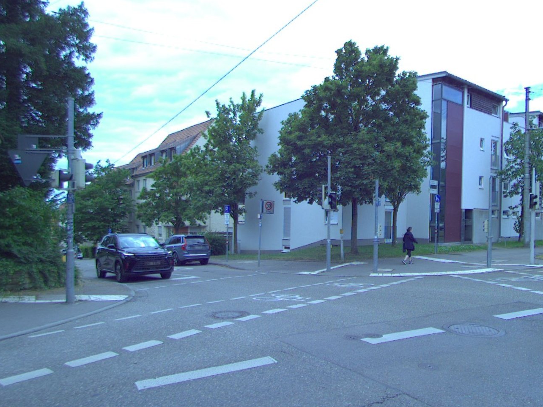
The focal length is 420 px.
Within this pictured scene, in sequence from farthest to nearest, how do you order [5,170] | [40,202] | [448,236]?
[448,236]
[40,202]
[5,170]

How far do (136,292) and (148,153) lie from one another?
48677 millimetres

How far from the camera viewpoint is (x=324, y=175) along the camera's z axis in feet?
61.8

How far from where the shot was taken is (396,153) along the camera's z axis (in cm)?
1803

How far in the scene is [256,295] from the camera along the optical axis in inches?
360

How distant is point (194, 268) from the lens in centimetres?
1770

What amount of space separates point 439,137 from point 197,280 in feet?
69.0

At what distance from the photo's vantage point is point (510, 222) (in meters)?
34.8

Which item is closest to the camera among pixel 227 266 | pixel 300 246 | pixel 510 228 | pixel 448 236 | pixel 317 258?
pixel 227 266

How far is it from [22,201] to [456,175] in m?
26.2

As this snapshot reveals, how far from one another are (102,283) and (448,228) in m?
23.5

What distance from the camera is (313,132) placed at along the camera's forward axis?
62.0 feet

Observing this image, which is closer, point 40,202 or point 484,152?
point 40,202

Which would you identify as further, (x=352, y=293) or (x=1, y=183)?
(x=1, y=183)

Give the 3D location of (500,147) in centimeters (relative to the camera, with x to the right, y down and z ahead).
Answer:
(1889, -441, 3359)

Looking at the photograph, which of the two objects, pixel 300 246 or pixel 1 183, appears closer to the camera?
pixel 1 183

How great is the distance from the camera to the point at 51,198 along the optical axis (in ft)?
36.6

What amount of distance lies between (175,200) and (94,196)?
54.5 ft

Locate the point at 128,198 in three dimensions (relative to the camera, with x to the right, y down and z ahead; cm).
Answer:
(-1933, -56, 5775)

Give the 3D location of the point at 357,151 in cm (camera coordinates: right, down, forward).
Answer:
(367, -211, 1757)

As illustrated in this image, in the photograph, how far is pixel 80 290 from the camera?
10.1 m

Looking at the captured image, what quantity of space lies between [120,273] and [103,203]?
3904 cm

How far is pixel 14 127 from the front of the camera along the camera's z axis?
1123 centimetres
